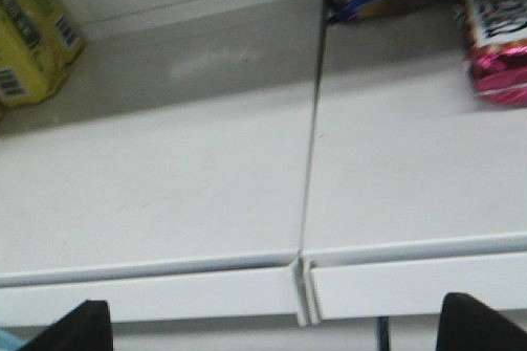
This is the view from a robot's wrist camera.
Determine if the yellow label @ <1, 39> is positioned left of the end effector.
Yep
Is the pointing axis of your fingers within 40 mm of the white shelf board @ <161, 167>?
Nope
How far does the TCP still need to travel forward to reach the level of the white shelf board @ <161, 167>? Roughly is fine.
About 242 mm
Measured only along the gripper's pointing direction, how far away from the fingertips is the yellow label @ <1, 39>? Roughly is fine.
About 372 mm
